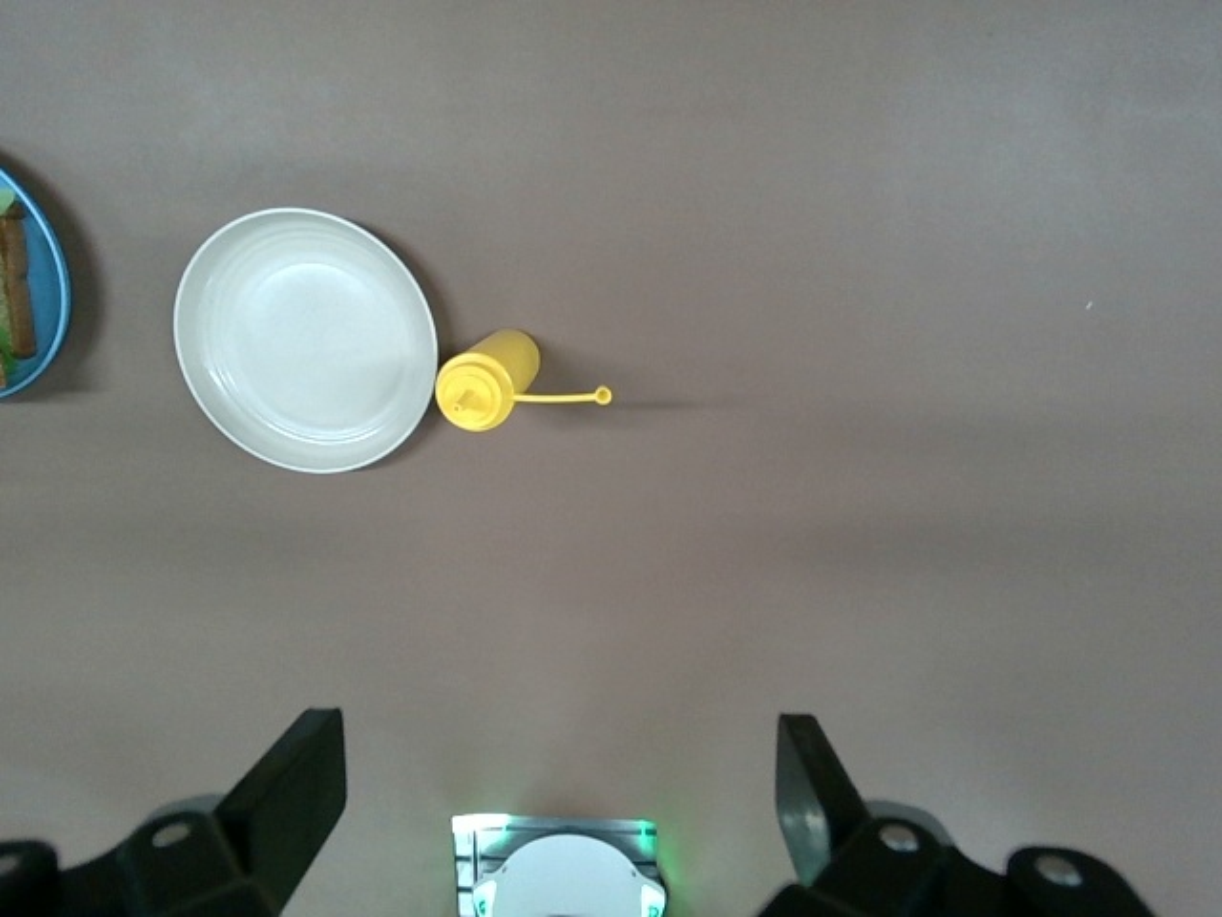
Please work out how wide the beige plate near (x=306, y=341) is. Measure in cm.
19.5 centimeters.
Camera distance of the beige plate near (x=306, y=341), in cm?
56.5 centimeters.
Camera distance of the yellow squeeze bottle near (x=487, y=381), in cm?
42.7 centimeters.
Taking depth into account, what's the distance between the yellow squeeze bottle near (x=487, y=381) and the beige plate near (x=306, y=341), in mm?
220 millimeters.
